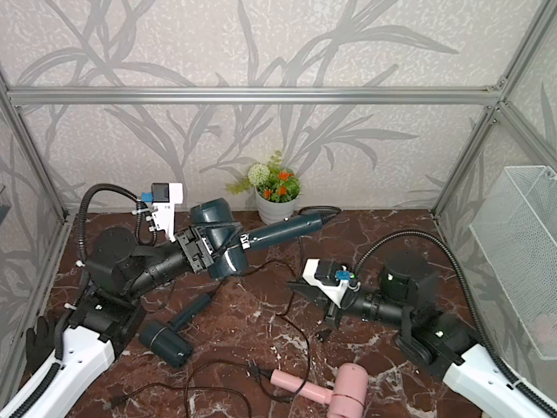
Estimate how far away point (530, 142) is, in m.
0.859
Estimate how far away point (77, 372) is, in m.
0.483
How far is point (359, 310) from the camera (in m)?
0.605
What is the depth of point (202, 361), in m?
0.925
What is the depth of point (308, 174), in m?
1.176
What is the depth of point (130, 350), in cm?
94.3
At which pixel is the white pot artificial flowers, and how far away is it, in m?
(277, 189), 1.077 m
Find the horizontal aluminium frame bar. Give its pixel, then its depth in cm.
(482, 95), 95.1 cm
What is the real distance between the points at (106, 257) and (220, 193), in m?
0.738
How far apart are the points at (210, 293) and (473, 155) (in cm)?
80.2
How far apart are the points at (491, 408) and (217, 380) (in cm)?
55.0
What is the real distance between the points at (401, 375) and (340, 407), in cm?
19.6
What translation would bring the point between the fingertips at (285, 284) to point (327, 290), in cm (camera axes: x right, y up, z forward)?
4.9, 0.0, -9.9
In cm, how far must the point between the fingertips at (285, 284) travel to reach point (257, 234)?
11.2
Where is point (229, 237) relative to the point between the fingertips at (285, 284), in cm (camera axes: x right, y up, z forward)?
-9.6, 8.0, -7.6
